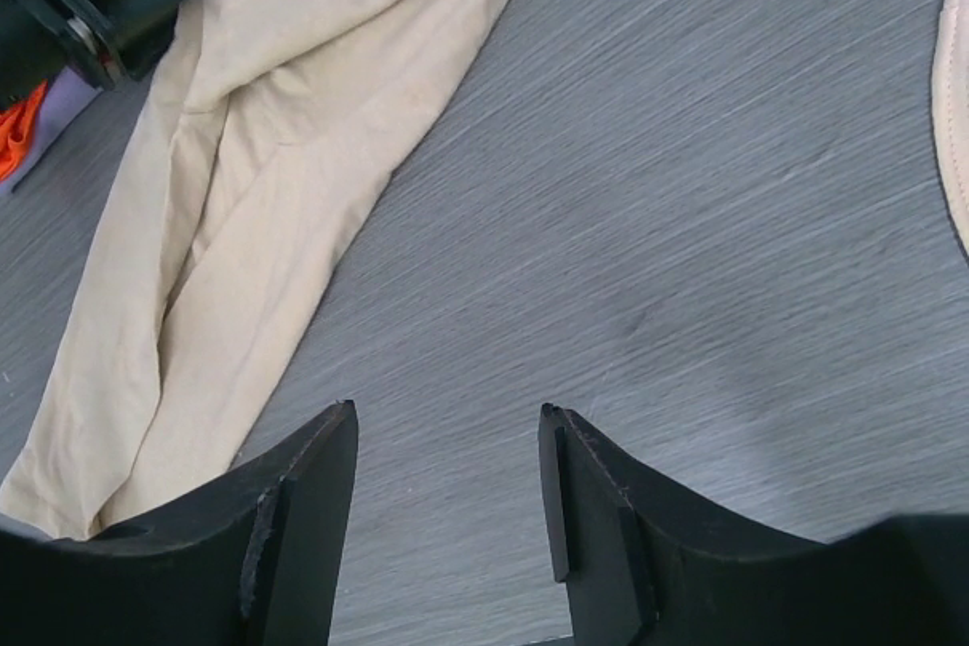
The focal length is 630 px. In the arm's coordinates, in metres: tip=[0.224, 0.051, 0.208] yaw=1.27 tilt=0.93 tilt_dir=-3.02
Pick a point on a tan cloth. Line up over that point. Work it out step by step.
Tan cloth: at (303, 79)
Spot straight below the gripper: (637, 363)
Offset right in the picture ≈ -0.211 m
Offset up in the picture ≈ 0.172 m
Picture right, in the arm's axes = (cos(yaw), sin(yaw)) = (cos(1.27), sin(1.27)) = (0.296, 0.955)
Picture up, in the arm's axes = (-sin(yaw), cos(yaw)) = (-0.955, 0.296)
Move = offset right * picture right + offset up * picture up = -0.211 * (0.296, 0.955) + 0.172 * (-0.955, 0.296) = (-0.227, -0.151) m
New position = tip + move = (0.224, 0.051) + (-0.227, -0.151) = (-0.003, -0.100) m
Length of the move = sqrt((-0.227)^2 + (-0.151)^2) = 0.273 m
Lined up before the move (within 0.02 m)? 0.273 >= 0.02, so no
